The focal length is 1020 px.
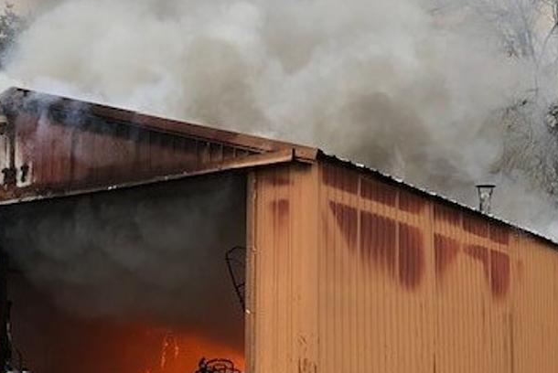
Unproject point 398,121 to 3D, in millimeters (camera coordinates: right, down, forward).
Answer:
(2115, -1157, 18266)

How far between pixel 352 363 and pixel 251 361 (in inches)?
44.2

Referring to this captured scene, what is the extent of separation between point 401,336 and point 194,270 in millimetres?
4427

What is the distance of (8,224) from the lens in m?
14.9

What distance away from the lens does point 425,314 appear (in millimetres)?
12038

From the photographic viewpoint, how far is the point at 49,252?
50.5 feet

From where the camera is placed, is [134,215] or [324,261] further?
[134,215]

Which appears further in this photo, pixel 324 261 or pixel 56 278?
pixel 56 278

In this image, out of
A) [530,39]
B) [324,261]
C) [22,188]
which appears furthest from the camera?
[530,39]

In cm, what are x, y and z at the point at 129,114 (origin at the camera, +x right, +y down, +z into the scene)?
(-175, -84, 1193)

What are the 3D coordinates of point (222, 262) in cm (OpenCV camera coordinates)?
(-81, 111, 1472)

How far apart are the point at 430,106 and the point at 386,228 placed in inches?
300

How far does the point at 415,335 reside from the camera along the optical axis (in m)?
11.8

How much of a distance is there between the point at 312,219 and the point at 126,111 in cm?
303

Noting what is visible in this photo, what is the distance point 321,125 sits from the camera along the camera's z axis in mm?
17306

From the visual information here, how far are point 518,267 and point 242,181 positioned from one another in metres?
4.49

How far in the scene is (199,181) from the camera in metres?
11.4

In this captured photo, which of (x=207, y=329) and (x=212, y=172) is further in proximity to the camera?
(x=207, y=329)

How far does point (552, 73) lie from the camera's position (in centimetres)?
2709

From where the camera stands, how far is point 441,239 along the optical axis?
12.5m

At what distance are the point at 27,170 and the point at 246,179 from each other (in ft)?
11.0

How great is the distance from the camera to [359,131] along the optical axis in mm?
18039

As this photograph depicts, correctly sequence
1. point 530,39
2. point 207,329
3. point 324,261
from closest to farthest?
point 324,261 < point 207,329 < point 530,39
